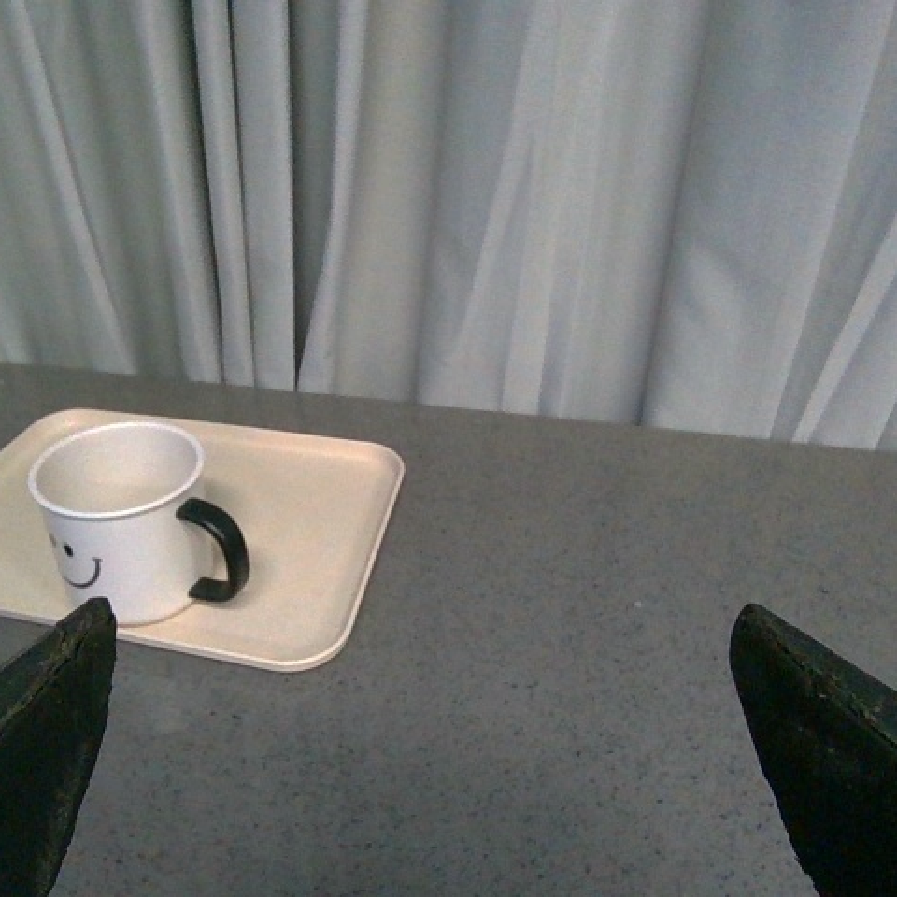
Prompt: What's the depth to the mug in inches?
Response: About 15.1 in from the camera.

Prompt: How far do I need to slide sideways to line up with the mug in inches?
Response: Roughly 5.0 in to the left for the mug.

